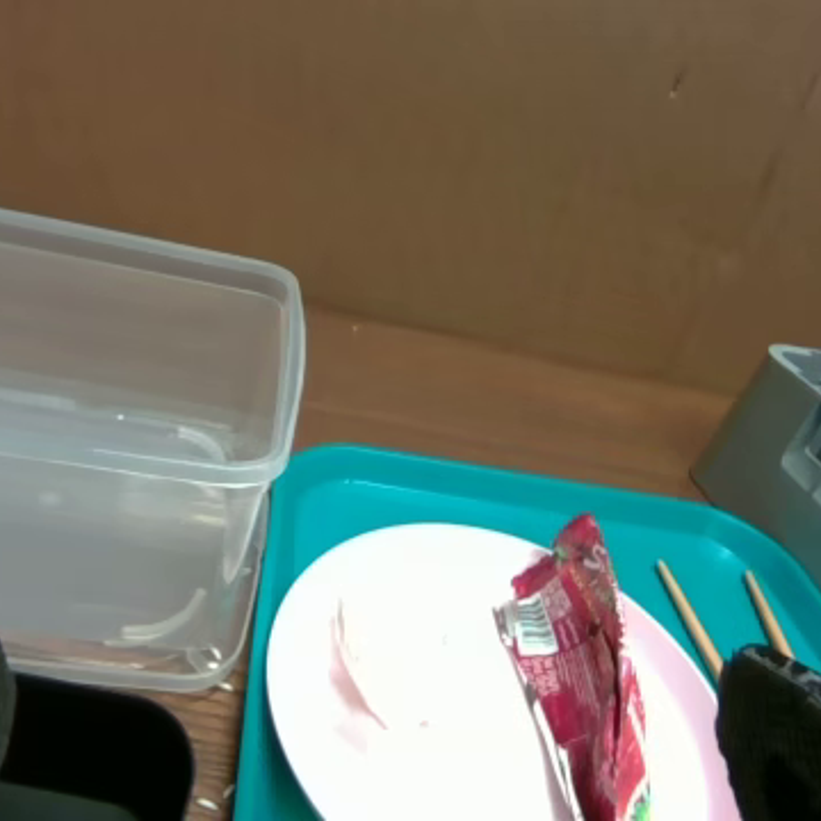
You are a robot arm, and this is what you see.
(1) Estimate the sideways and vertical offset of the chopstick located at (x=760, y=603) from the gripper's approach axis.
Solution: right 21.0 centimeters, then down 19.5 centimeters
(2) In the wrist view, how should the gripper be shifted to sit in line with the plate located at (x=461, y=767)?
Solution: right 3.4 centimeters, then down 16.4 centimeters
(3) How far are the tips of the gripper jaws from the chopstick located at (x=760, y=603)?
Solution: 37.4 centimeters
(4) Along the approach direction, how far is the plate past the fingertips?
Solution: 11.5 centimeters
